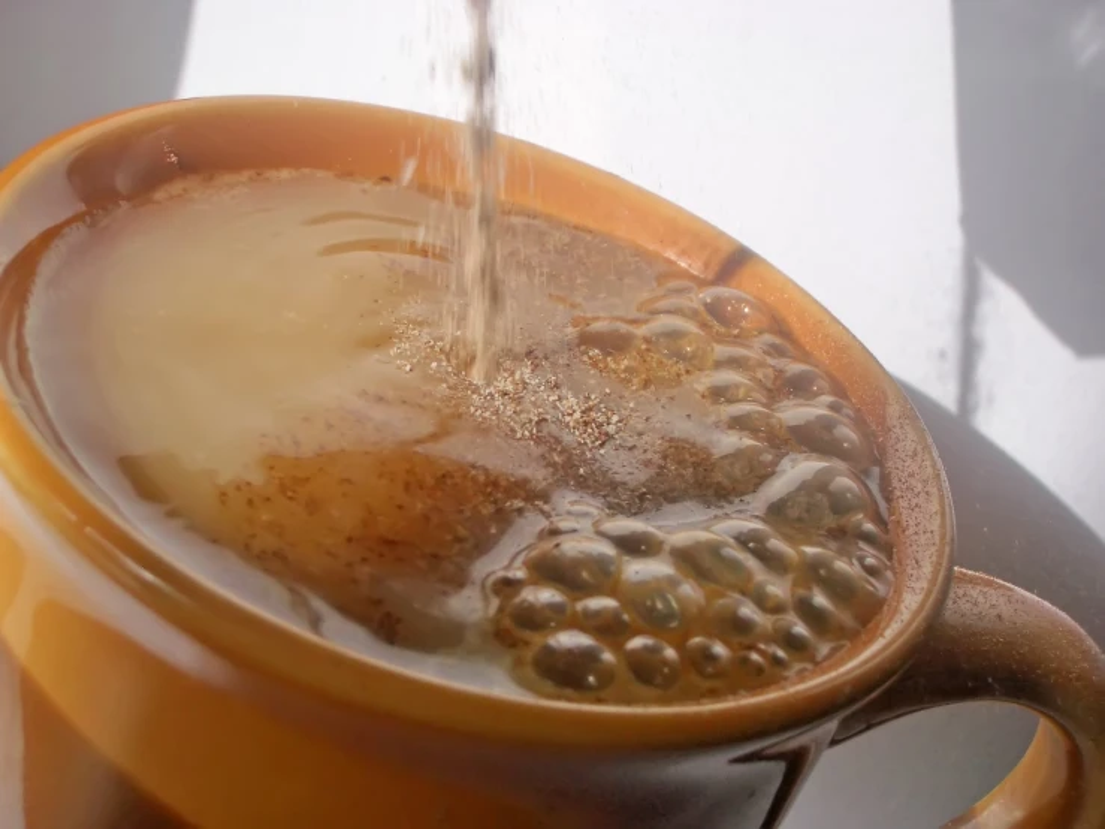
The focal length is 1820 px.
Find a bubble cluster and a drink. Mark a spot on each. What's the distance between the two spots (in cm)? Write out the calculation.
Bubble cluster: pixel (724, 558), depth ≈ 14.3 cm
Drink: pixel (449, 472), depth ≈ 14.4 cm
Gap in the image plane ≈ 2.3 cm
Depth gap = 14.4 - 14.3 = 0.1 cm
Total distance = sqrt(gap in the image plane^2 + depth gap^2) = sqrt(2.3^2 + 0.1^2) = 2.3 cm
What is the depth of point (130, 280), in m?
0.154
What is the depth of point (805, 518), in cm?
15.2
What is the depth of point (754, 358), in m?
0.172
